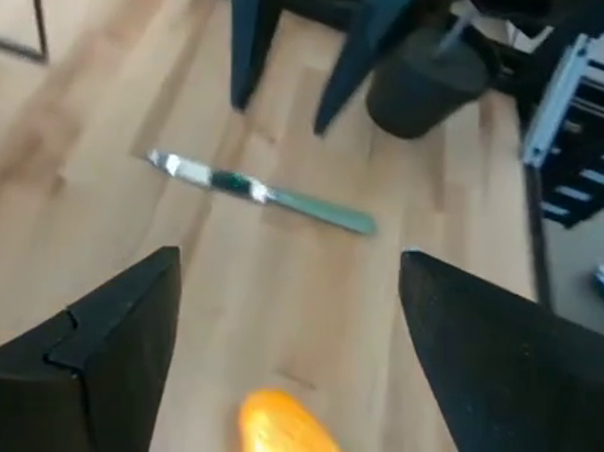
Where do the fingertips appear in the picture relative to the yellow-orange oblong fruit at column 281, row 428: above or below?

above

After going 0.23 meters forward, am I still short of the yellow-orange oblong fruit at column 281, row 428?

no

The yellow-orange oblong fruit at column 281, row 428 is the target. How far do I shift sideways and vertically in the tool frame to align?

0.010 meters right, 0.189 meters down

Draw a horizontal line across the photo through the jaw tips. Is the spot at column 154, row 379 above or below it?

below

